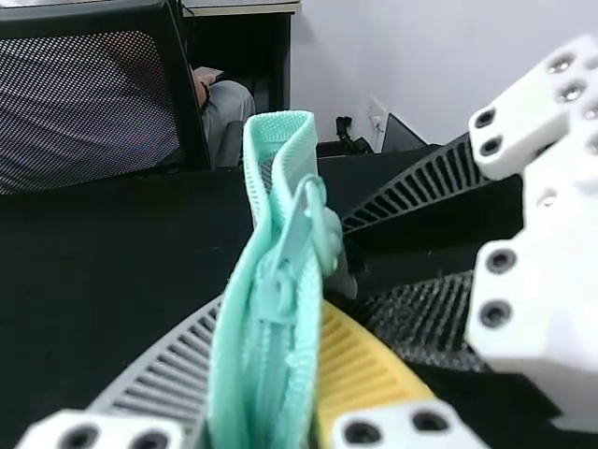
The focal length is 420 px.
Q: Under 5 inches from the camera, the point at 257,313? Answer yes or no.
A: Yes
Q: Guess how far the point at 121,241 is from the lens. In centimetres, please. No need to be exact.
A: Maybe 40 centimetres.
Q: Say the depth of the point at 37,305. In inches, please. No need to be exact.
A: About 14 inches.
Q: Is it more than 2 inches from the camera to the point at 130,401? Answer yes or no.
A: Yes
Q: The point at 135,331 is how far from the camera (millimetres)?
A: I'd estimate 330 millimetres.
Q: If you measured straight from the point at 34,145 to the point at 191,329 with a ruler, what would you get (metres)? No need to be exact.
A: Best guess: 0.59 metres.
